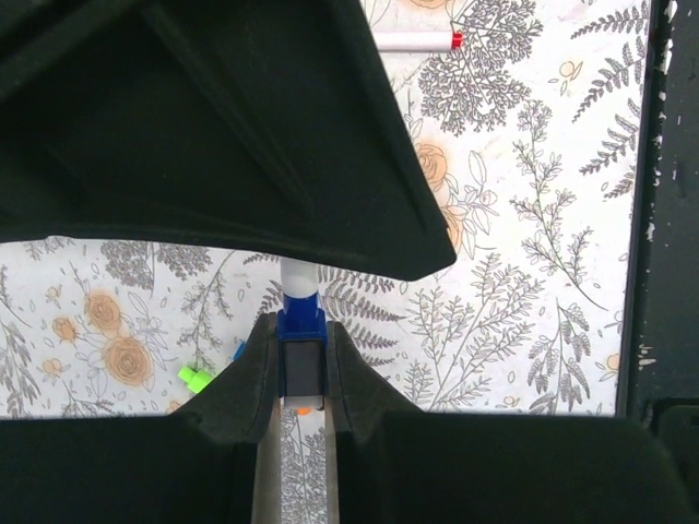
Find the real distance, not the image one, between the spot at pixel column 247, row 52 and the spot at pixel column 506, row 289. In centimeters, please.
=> 25.0 centimeters
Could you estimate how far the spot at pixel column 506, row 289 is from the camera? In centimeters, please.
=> 29.4 centimeters
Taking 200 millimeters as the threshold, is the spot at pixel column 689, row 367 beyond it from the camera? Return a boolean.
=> true
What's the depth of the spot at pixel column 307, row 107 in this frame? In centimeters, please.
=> 8.3 centimeters
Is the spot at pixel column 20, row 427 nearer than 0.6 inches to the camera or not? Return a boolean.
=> false
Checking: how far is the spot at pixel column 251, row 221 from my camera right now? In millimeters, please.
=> 94 millimeters
